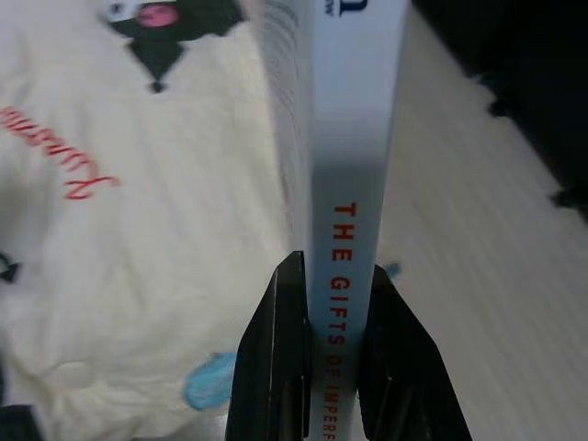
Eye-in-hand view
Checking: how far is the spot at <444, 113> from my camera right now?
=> 93.8cm
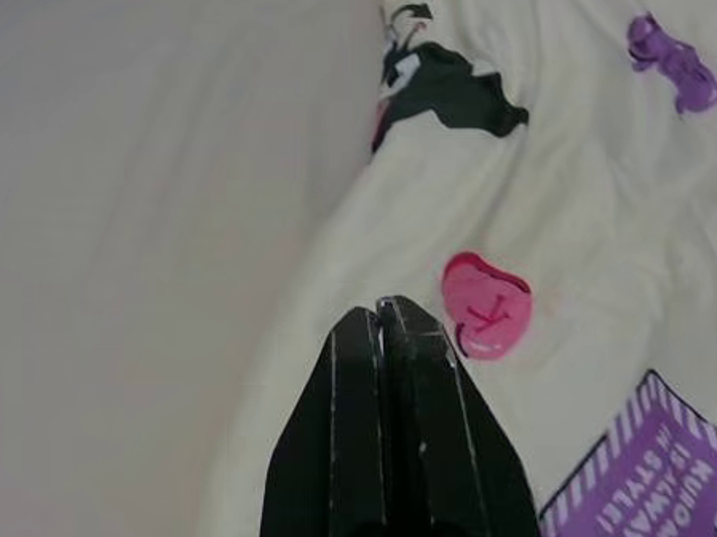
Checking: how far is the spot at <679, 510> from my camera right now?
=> 34.2cm
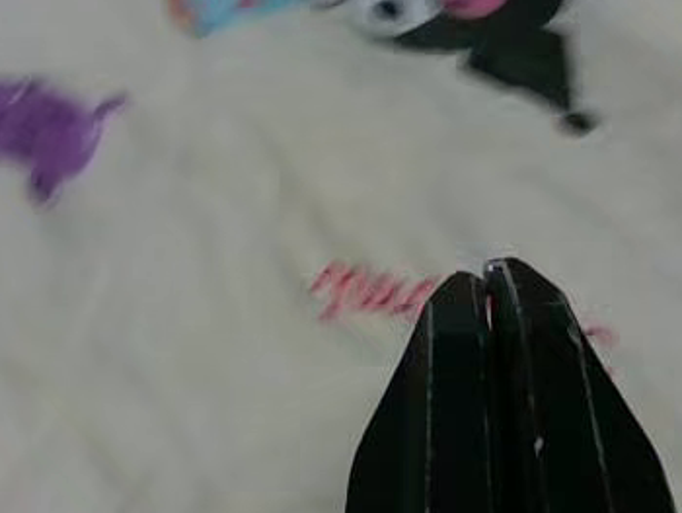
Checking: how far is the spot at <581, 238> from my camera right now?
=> 37.9cm
